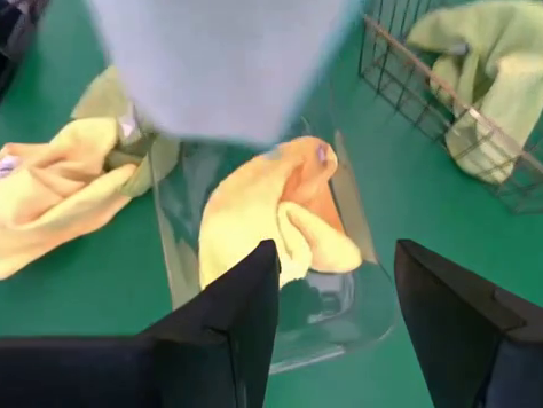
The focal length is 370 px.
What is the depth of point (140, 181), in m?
0.367
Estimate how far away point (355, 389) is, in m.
0.358
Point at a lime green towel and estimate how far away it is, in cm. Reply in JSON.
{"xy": [143, 146], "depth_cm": 36.9}
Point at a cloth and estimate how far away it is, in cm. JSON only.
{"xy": [508, 33], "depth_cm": 36.1}
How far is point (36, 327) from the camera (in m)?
0.360
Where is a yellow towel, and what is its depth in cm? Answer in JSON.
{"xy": [270, 202], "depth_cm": 30.9}
